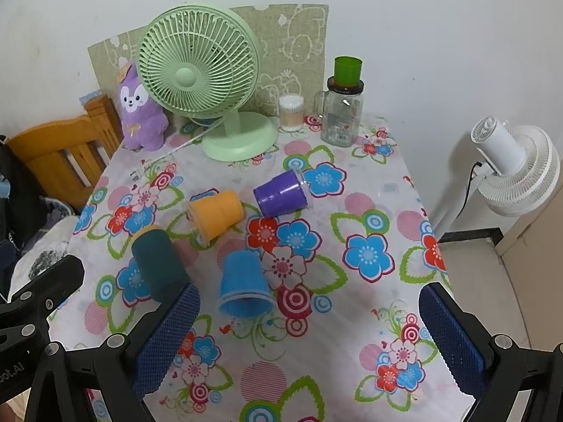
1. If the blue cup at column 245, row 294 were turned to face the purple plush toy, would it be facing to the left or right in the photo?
left
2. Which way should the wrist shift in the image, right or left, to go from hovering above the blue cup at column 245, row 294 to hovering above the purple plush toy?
left
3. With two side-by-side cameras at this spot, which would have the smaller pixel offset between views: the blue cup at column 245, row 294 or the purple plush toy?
the purple plush toy
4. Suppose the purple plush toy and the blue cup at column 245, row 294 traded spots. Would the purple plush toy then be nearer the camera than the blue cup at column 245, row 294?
yes
